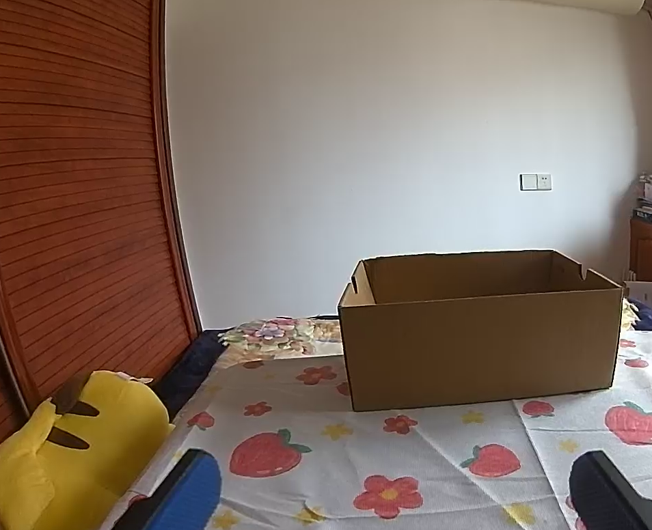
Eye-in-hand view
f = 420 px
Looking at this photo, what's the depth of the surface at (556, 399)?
38.7 cm
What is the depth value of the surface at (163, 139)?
118.7 cm
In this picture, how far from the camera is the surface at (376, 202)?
211.8 cm
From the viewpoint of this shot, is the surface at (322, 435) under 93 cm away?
yes
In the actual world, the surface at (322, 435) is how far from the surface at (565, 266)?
40.8 cm
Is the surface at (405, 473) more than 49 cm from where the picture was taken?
no
